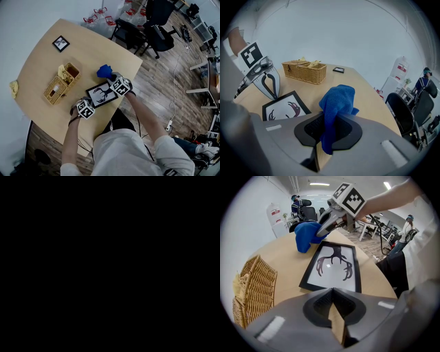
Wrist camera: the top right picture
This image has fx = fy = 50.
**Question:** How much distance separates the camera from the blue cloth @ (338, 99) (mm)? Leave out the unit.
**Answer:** 96

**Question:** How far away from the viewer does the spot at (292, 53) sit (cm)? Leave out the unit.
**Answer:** 75.6

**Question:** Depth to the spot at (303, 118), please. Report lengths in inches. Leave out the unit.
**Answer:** 2.6

